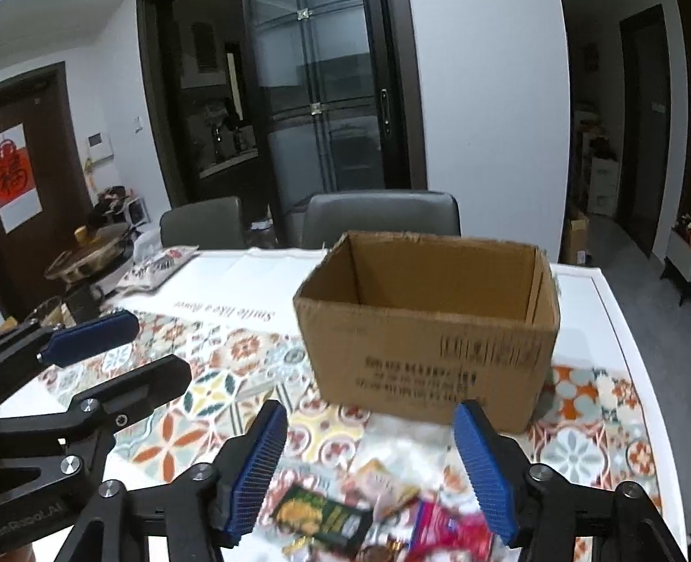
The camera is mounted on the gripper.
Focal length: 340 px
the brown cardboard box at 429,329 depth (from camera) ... 0.257 metres.
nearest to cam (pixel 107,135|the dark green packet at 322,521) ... The dark green packet at 322,521.
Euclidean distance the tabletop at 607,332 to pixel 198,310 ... 0.724 metres.
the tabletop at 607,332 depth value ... 0.389 metres.
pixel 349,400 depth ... 0.356 metres.
